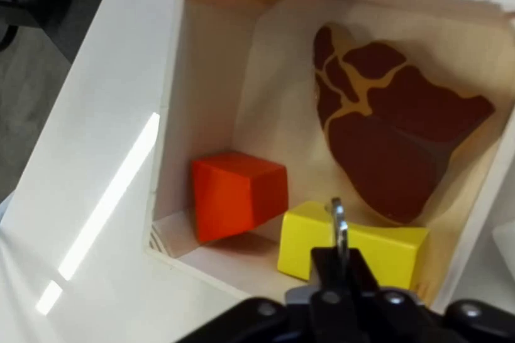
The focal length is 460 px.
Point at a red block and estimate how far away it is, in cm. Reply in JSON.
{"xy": [239, 181], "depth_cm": 20.8}
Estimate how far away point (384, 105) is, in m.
0.20
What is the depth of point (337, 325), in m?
0.11
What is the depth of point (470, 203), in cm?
19.9
